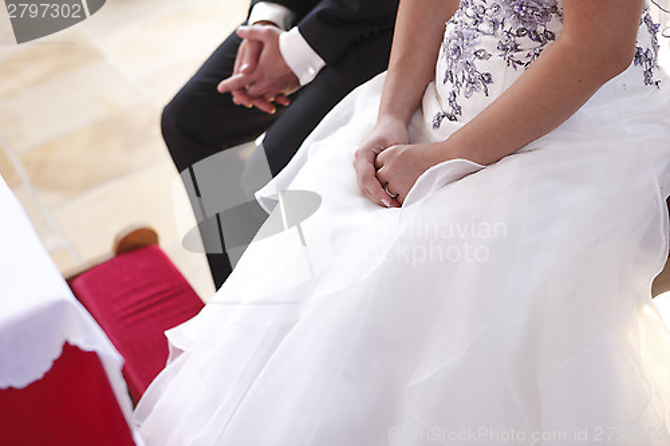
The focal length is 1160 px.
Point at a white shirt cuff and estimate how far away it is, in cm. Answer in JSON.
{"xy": [300, 56], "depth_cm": 267.9}
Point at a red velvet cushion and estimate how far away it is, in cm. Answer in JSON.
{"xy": [138, 308], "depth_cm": 265.7}
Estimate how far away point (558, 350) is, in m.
1.98
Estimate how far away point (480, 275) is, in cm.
201.6
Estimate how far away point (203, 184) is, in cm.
286.3
